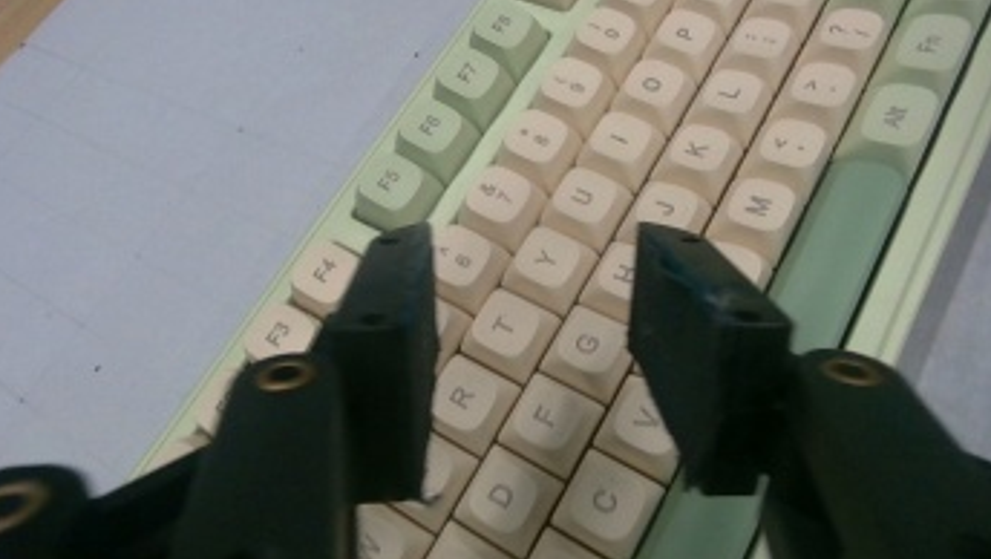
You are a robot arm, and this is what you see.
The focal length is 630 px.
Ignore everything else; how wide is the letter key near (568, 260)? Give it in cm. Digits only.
1.6
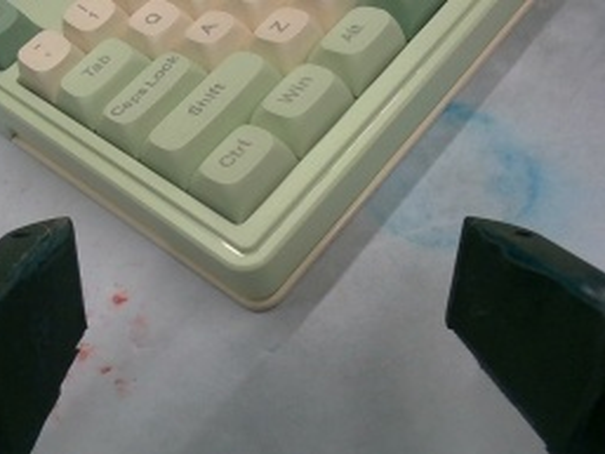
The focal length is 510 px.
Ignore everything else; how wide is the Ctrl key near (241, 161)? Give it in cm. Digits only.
2.2
